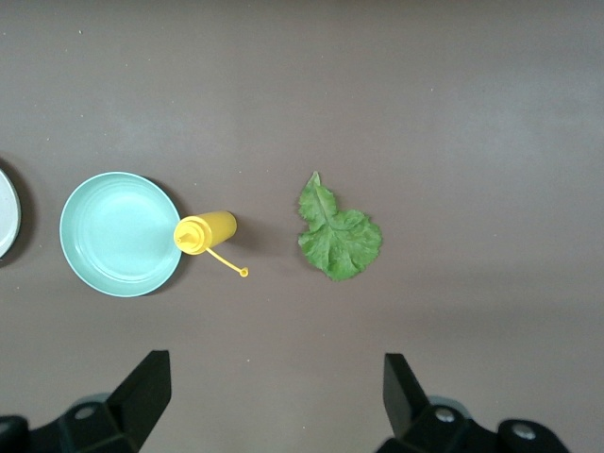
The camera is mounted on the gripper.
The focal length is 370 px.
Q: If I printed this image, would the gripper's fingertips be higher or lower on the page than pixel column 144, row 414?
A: higher
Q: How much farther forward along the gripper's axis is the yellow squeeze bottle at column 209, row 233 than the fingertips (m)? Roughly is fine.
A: 0.29 metres
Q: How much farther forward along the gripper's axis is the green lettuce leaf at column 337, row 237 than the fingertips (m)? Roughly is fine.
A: 0.41 metres
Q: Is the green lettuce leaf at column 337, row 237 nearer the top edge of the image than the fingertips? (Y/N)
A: Y
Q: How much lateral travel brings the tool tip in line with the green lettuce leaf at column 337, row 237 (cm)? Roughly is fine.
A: 7 centimetres to the right
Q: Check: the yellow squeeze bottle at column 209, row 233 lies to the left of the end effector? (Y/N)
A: Y
